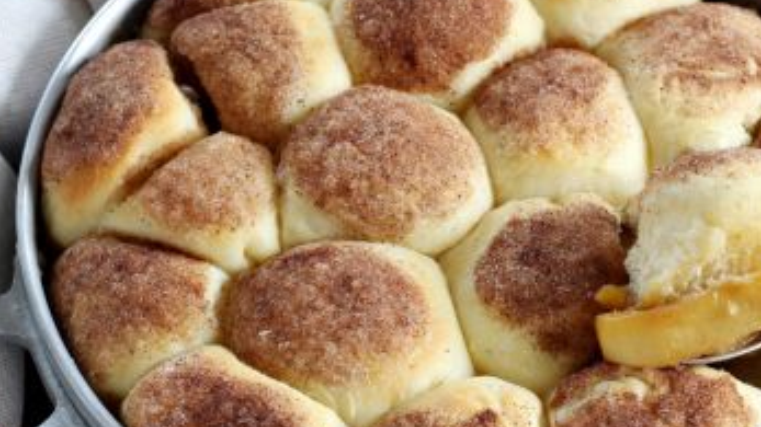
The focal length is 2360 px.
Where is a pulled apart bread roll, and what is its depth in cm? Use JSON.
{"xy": [349, 325], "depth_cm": 62.6}
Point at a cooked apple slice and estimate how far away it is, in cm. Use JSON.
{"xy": [724, 312], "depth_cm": 60.0}
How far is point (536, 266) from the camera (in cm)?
63.5
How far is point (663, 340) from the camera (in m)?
0.605
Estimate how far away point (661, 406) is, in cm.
61.5
